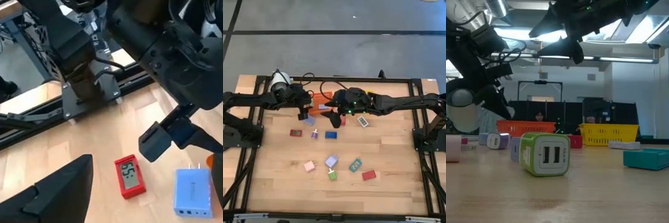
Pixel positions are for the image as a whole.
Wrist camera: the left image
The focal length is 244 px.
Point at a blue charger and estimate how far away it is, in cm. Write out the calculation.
Pixel: (194, 192)
Edges: (192, 168), (192, 216)
Apparent size = 216 - 168 = 48 px
Real size ~ 5.9 cm
Distance from the camera = focal length * real size / apparent size = 244 * 5.9 / 48 = 30.0 cm
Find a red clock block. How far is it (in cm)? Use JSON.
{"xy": [127, 176], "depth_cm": 36.4}
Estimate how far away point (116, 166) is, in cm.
38.1
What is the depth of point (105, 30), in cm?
24.6
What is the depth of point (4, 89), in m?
2.26
